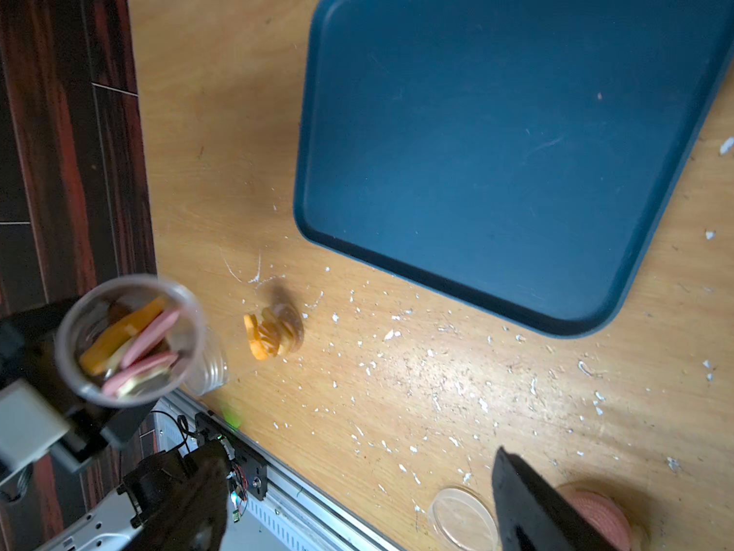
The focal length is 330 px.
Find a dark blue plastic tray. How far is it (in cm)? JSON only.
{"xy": [501, 126], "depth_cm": 23.9}
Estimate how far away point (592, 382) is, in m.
0.234
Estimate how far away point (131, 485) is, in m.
0.446
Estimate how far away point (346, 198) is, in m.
0.333
